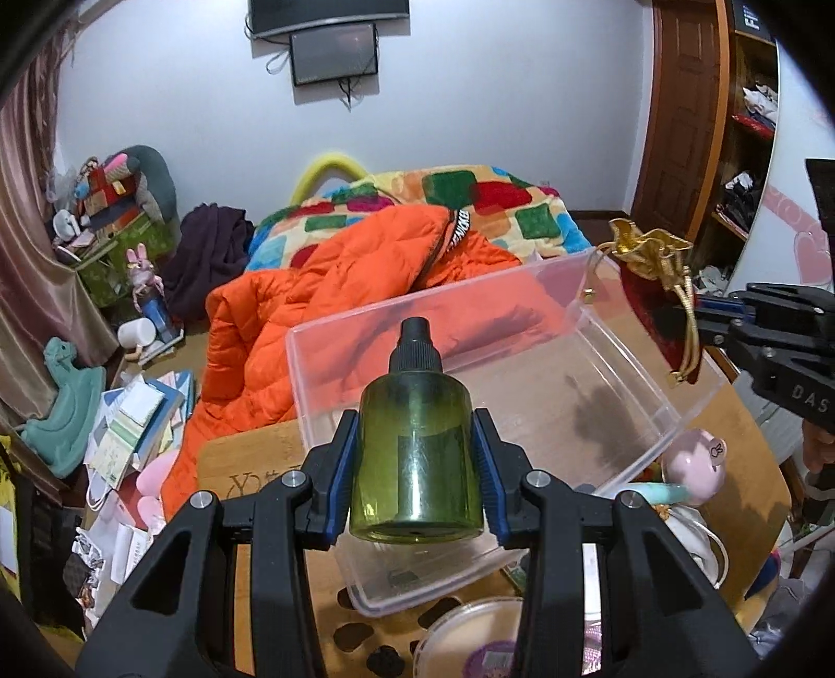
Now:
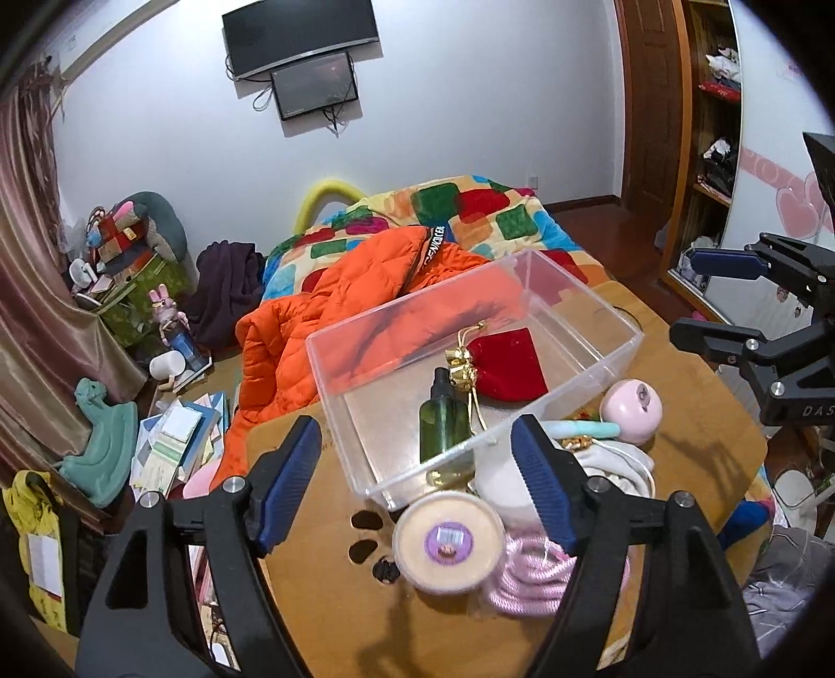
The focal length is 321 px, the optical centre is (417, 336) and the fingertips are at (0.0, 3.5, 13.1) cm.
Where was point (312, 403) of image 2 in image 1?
[286, 419]
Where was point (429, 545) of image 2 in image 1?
[470, 668]
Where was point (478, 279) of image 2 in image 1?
[517, 279]
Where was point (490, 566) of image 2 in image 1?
out of view
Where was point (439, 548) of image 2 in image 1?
[484, 674]
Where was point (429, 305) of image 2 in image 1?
[454, 304]
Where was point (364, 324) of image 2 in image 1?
[365, 319]
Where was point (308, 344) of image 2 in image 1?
[288, 340]
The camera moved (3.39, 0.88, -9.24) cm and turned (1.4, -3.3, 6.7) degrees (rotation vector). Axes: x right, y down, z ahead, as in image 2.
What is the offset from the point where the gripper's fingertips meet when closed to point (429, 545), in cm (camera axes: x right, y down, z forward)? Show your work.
Match in image 1: (470, 668)
Lens distortion: too large to triangulate
Depth: about 16.0 cm
Right of the camera: about 0.7 cm
Down from the camera: about 12.3 cm
Offset = (right, down, depth) - fingertips = (0.7, 12.3, 16.0) - (0.0, 3.5, 13.1) = (0.7, 8.8, 2.9) cm
Between the fingers? no
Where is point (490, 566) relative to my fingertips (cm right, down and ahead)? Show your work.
Match in image 1: out of view, so can't triangulate
Depth: about 14.6 cm
Right of the camera: about 4.1 cm
Down from the camera: about 13.2 cm
Offset = (right, down, depth) - fingertips = (4.1, 13.2, 14.6) - (0.0, 3.5, 13.1) = (4.1, 9.7, 1.5) cm
Between the fingers? no
